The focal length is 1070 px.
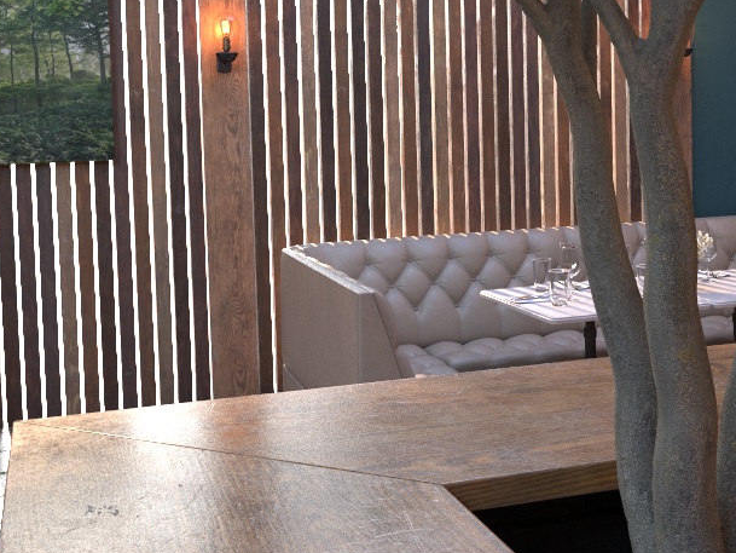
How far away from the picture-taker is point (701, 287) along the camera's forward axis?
5155 millimetres

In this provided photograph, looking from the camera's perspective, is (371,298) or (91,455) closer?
(91,455)

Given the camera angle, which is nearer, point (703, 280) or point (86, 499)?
point (86, 499)

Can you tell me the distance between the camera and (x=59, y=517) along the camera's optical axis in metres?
1.57

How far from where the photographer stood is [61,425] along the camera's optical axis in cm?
203

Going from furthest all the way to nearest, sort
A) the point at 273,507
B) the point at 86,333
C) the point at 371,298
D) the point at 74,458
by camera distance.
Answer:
the point at 86,333, the point at 371,298, the point at 74,458, the point at 273,507

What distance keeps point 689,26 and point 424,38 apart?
484cm

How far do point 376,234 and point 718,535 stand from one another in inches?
184

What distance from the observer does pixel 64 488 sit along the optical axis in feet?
5.55

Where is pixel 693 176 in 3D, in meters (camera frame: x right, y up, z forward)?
(2.03, 0.63, 6.60)

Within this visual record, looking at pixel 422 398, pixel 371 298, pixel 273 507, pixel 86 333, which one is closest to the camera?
pixel 273 507

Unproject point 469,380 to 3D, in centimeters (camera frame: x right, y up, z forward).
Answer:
(21, -21, 225)

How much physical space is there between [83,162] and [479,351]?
2.26 metres

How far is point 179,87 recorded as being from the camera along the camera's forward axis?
18.4 ft

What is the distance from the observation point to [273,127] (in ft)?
19.0

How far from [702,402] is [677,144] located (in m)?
0.33

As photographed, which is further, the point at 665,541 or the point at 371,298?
the point at 371,298

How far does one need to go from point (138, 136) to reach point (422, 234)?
5.49 feet

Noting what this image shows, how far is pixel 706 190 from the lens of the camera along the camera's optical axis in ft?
21.8

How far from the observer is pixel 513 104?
6.15 metres

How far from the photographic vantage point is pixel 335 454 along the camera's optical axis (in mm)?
1807

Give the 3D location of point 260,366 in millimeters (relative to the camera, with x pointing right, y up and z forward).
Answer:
(-587, -484, 5944)

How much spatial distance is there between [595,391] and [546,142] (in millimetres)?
4278
